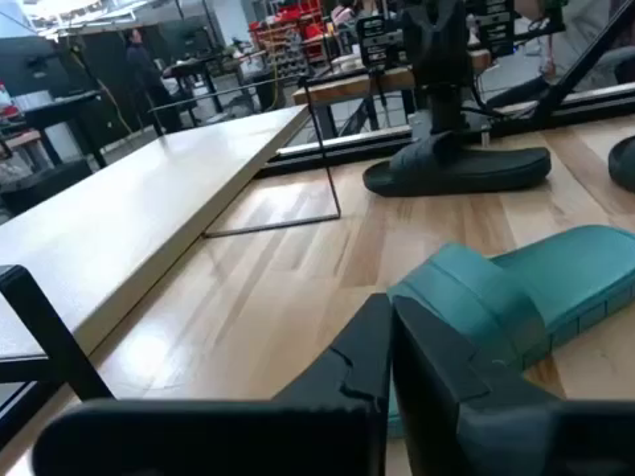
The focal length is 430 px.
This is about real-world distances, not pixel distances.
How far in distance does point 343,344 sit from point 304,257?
1.407 ft

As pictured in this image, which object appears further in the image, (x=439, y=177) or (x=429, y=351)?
(x=439, y=177)

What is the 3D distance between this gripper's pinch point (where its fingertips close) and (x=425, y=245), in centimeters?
35.4

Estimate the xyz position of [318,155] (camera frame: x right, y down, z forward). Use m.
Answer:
(0.003, -0.154, 0.805)

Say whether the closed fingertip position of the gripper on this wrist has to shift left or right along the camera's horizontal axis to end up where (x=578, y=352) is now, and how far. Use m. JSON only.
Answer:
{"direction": "right", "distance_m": 0.157}

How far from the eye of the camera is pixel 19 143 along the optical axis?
3.67 m

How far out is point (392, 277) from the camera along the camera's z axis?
41.6cm

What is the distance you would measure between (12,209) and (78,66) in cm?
180.5

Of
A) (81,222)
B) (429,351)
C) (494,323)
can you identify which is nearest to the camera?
(429,351)

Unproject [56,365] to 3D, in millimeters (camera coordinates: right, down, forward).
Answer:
(-98, 48, 169)

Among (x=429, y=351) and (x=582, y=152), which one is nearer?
(x=429, y=351)

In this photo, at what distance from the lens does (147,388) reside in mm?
374

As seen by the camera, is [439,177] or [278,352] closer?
[278,352]

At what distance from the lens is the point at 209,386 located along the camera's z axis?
0.35 m

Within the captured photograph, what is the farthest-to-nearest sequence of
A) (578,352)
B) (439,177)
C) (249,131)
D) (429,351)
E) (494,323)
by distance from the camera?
(439,177) → (249,131) → (578,352) → (494,323) → (429,351)

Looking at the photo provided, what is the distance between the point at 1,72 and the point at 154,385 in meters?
4.42

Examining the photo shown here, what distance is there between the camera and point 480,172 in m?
0.51

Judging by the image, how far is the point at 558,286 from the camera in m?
0.29

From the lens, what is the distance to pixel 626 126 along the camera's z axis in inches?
22.96

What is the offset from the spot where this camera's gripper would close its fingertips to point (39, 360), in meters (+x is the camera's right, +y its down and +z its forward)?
(-0.124, 0.026, 0.061)

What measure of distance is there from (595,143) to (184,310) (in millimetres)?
574

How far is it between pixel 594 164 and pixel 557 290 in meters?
0.31

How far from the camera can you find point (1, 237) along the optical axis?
33.9 cm

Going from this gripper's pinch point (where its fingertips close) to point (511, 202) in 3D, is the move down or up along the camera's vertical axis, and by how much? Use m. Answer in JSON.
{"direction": "up", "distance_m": 0.061}

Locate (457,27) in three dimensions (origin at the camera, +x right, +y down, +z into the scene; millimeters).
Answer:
(176, -266, 525)

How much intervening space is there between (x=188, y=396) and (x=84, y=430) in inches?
13.56

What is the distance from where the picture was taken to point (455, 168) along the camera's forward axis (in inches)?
21.07
